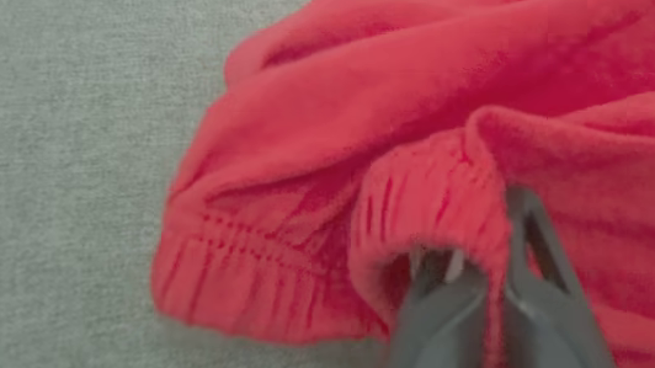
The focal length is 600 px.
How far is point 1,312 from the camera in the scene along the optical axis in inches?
5.46

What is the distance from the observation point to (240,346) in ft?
0.433

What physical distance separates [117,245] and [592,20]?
4.74 inches

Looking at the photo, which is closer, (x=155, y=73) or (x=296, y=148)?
(x=296, y=148)

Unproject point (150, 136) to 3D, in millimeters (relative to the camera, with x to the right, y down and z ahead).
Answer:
(-45, -13, 170)

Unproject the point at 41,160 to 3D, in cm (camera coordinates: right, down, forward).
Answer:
(-6.9, -0.6, 16.5)

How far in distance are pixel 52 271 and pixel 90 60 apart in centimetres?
7.2

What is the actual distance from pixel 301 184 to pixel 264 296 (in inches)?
0.89

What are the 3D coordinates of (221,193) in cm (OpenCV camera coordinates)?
(-1.9, 0.2, 12.0)

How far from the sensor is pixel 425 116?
119 mm

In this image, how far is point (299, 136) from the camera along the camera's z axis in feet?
0.397

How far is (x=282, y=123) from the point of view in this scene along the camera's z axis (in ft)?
0.402

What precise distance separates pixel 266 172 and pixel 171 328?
43 mm

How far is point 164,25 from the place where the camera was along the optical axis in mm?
203

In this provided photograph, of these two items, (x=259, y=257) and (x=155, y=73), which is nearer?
(x=259, y=257)

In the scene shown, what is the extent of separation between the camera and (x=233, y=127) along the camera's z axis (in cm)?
12.3

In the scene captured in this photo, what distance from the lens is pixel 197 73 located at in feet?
0.616

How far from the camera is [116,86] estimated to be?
0.599 ft

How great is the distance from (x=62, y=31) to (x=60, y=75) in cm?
2.2
